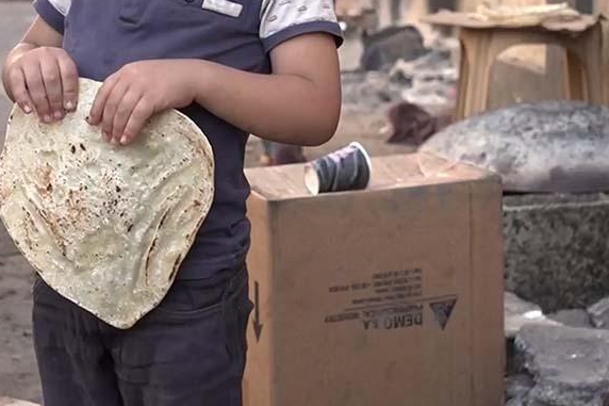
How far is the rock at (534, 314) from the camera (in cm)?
382.6
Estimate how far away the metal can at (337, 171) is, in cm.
334.4
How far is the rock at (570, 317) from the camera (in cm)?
395.5
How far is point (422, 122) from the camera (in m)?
7.211
